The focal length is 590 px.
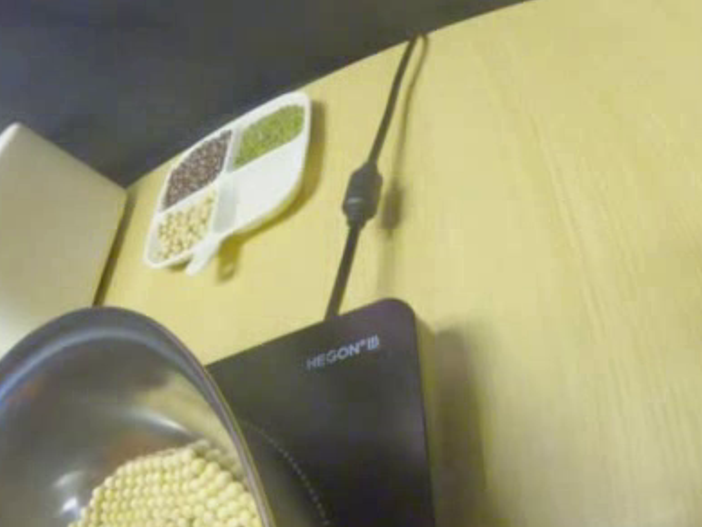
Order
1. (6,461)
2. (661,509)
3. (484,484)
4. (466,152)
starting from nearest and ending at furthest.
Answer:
(661,509) < (484,484) < (6,461) < (466,152)

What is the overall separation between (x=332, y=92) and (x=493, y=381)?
0.334m

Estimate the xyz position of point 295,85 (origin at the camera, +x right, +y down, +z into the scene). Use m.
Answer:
(-0.053, -0.187, 0.508)

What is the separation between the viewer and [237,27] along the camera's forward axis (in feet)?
1.459

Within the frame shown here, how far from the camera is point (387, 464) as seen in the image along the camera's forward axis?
0.615 ft

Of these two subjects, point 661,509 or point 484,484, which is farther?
point 484,484

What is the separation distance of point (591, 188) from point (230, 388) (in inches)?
8.16

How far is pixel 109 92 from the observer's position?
47.9 centimetres

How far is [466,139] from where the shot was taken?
1.151ft

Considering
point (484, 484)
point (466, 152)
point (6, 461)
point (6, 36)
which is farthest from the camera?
point (6, 36)

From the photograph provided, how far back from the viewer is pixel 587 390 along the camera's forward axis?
0.702 ft

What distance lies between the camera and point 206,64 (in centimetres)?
47.1

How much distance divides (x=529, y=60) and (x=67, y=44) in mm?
368

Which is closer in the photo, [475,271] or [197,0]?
[475,271]

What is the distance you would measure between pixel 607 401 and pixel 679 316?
52 mm

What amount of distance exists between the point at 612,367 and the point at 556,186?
12.0 centimetres

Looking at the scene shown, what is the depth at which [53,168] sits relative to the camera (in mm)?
490

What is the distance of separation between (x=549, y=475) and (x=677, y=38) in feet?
1.060

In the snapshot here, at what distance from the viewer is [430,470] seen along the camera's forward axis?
179 mm

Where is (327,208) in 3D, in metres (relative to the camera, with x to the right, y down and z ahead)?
(-0.016, -0.042, 0.379)

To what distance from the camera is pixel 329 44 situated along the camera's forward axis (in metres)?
0.470

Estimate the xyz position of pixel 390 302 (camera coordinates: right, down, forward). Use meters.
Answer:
(0.016, 0.017, 0.229)

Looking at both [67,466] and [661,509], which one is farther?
[67,466]
